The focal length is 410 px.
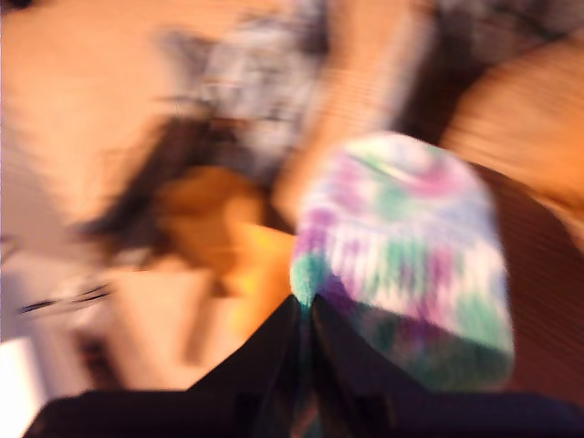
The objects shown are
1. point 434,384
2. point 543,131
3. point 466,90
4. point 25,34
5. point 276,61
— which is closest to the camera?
point 434,384

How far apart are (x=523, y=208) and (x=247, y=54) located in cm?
20.9

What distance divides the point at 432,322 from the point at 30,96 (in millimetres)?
697

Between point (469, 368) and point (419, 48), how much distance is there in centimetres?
21.1

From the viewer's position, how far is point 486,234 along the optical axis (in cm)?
14.1

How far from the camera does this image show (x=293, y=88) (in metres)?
0.303

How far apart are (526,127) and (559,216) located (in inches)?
2.03

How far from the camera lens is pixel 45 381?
0.422 meters

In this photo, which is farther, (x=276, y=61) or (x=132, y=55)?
(x=132, y=55)

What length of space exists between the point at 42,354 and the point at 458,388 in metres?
0.457

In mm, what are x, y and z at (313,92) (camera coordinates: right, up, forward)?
(11, 93, 299)

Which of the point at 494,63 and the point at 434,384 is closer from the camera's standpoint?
the point at 434,384

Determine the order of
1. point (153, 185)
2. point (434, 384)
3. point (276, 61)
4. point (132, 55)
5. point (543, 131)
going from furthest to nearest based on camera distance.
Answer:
point (132, 55) > point (153, 185) > point (276, 61) > point (543, 131) > point (434, 384)

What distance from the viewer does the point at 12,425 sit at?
41.4cm

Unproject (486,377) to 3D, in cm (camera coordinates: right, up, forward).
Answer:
(5.9, -4.9, 13.0)

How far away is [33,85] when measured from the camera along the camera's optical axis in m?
0.628

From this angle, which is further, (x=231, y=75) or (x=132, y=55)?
(x=132, y=55)

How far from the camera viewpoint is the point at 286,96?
0.991 feet

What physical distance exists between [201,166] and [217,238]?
79mm

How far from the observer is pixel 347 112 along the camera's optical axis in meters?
0.288

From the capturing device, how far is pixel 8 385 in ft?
1.442

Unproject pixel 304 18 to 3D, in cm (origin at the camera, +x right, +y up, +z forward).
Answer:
(0.4, 14.0, 28.7)

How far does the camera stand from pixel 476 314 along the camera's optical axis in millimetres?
133
